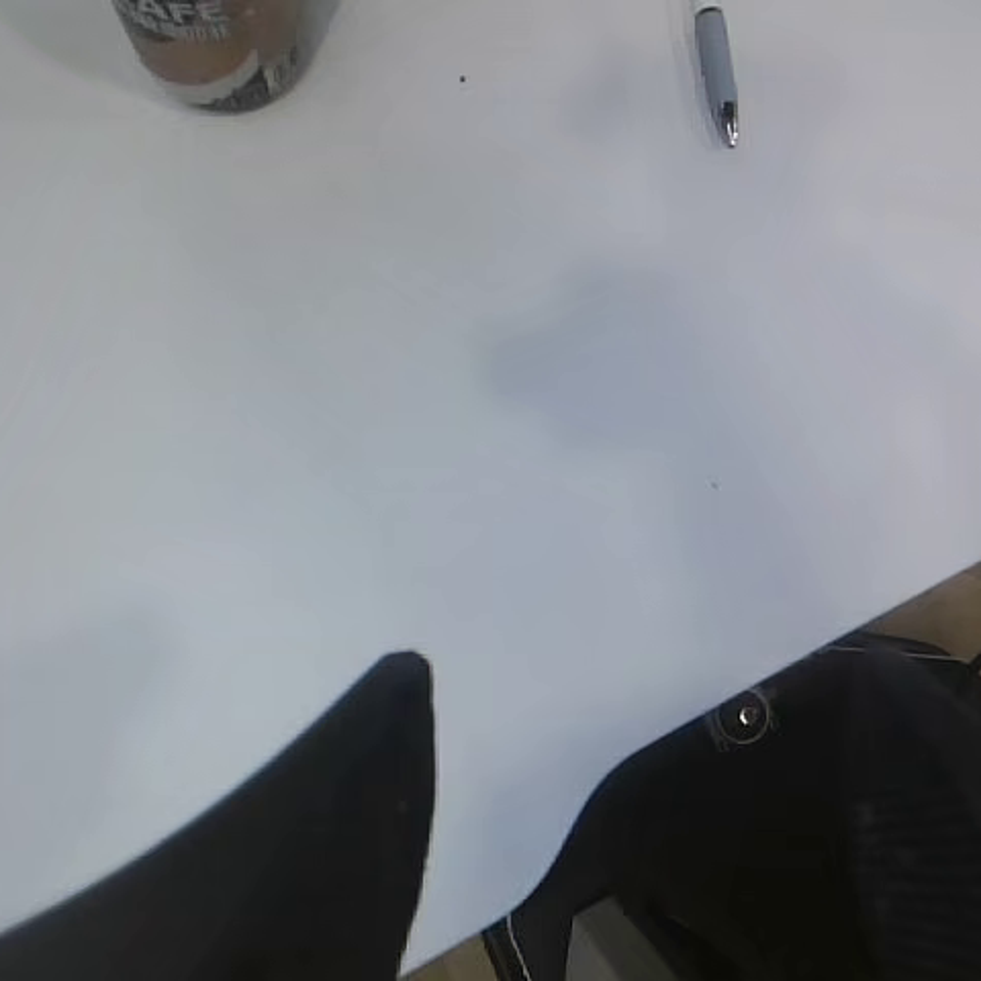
I'd like to know the vertical offset, gripper frame, from my fingers' line to the bottle at pixel (225,56). Answer in a sentence. In the wrist camera image, the vertical offset of the bottle at pixel (225,56) from the gripper's pointing line is 0.076 m up.
Along the gripper's forward direction, how far do the fingertips have left to the bottle at pixel (225,56)? Answer in a sentence. Only counting the approach direction, the bottle at pixel (225,56) is forward of the fingertip plane by 0.247 m.
Quick one: lateral offset from the jaws to the bottle at pixel (225,56)? Answer in a sentence. The left/right displacement of the bottle at pixel (225,56) relative to the tool tip is 0.132 m to the left.
